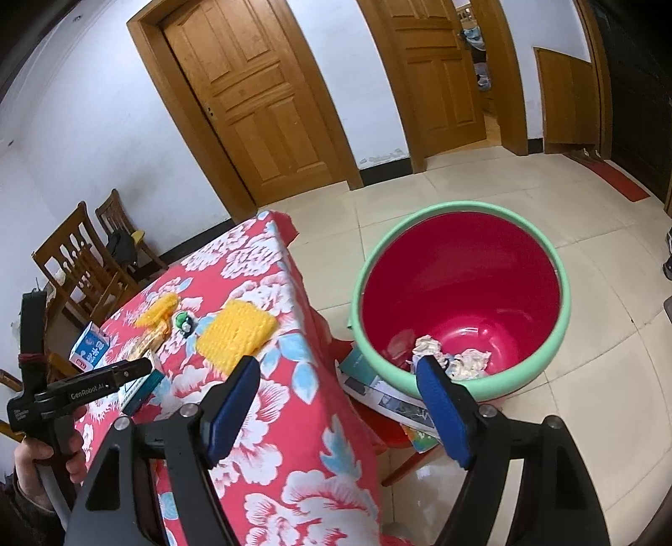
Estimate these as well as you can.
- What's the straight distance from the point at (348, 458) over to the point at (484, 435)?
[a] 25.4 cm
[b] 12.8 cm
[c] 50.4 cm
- [b]
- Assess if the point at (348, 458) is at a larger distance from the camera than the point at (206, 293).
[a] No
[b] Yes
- [a]
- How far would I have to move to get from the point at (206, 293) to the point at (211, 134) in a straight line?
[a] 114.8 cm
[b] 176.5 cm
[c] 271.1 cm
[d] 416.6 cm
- [b]
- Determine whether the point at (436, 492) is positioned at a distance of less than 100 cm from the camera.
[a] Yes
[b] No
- [a]
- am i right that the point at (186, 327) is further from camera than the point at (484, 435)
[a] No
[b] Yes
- [b]
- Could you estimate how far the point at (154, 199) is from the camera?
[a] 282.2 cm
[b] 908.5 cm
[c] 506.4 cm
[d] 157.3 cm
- [d]
